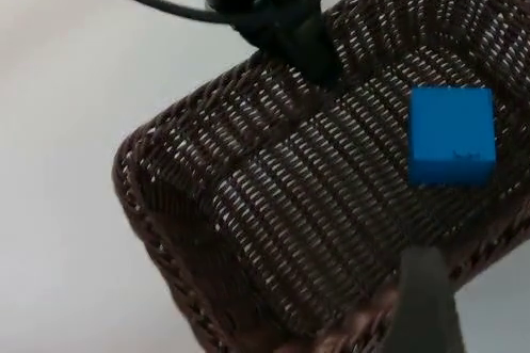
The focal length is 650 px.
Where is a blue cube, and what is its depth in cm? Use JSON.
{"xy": [451, 118], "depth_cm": 45.6}
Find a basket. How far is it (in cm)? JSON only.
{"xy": [273, 209], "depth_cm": 48.5}
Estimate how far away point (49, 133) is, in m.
0.54
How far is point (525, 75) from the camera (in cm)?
49.0
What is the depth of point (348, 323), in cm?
41.5
